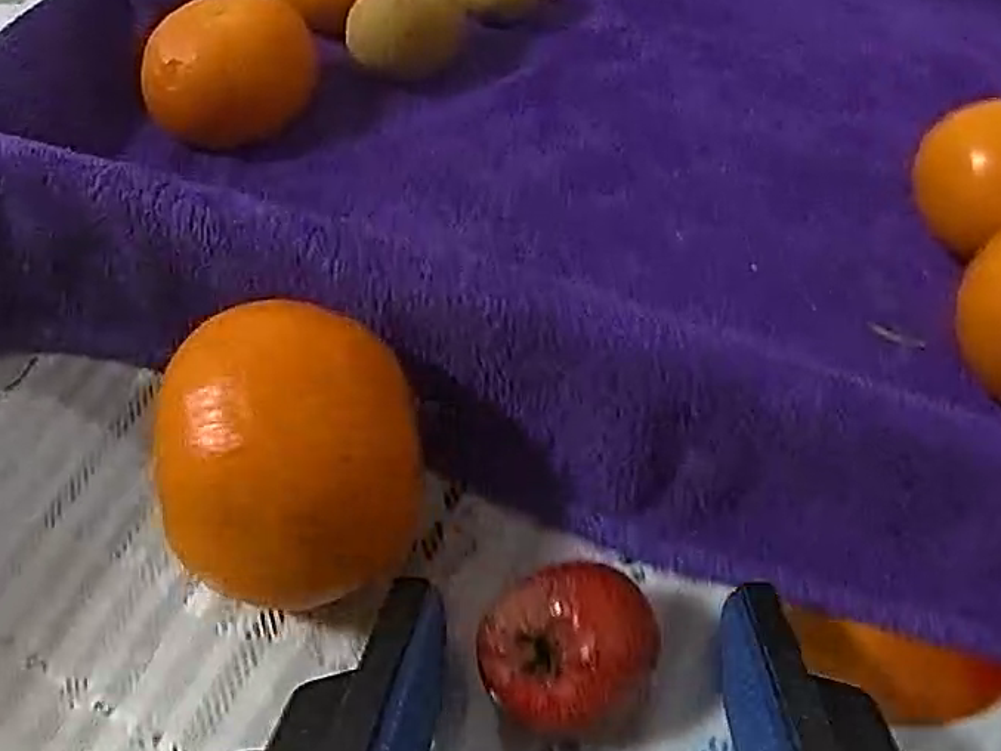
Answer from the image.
Out of the apple at [568, 648] and the loose orange at [289, 451], which is the smaller object in actual size?
(a) the apple
(b) the loose orange
=> a
which way does the loose orange at [289, 451] need to move to get to the apple at [568, 648]? left or right?
(a) right
(b) left
=> a
Considering only the vertical axis of the image, is the apple at [568, 648] down or up from the loose orange at [289, 451]?
(a) down
(b) up
=> a
